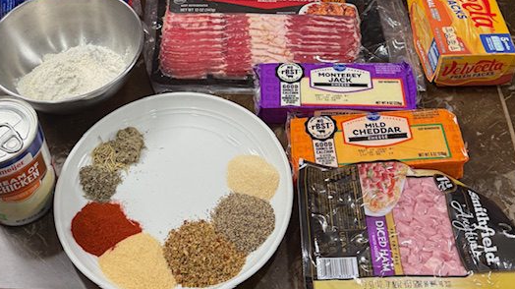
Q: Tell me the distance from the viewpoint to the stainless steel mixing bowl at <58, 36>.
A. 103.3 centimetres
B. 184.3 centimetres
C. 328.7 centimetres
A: A.
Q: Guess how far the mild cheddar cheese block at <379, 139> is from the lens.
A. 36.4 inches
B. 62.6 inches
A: A.
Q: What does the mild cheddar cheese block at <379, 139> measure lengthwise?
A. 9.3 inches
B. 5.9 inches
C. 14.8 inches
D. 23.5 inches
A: B.
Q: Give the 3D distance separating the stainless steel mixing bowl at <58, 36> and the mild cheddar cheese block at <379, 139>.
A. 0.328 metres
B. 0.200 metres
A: A.
